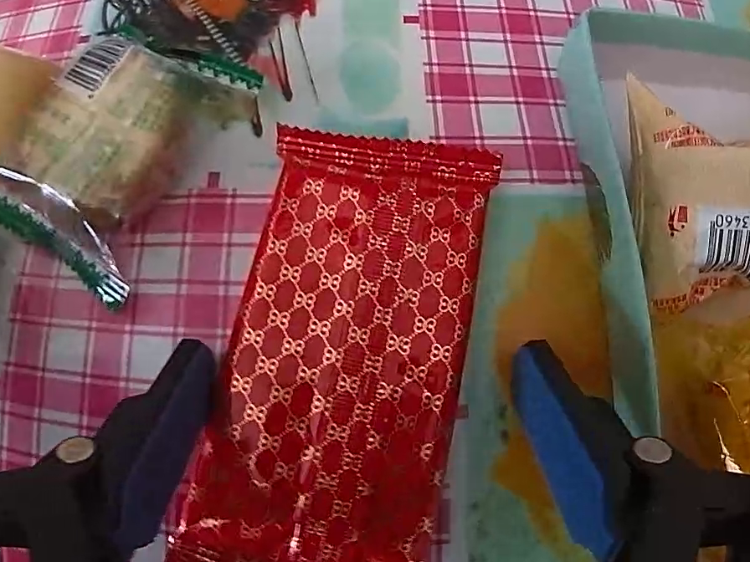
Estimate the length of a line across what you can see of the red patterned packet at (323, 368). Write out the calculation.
True size ≈ 5.5 cm
Opposite edges: (226, 351), (457, 392)
Size in the image = √((457 − 226)² + (392 − 351)²) = 235 px
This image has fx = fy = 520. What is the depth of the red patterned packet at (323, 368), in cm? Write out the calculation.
Depth = focal length × true size / size in the image = 520 × 5.5 / 235 = 12.2 cm
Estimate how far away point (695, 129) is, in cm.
10.3
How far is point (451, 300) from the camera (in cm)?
12.0
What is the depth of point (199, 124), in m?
0.15
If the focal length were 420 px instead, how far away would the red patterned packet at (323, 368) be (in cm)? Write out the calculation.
Depth = focal length × true size / size in the image = 420 × 5.5 / 235 = 9.8 cm
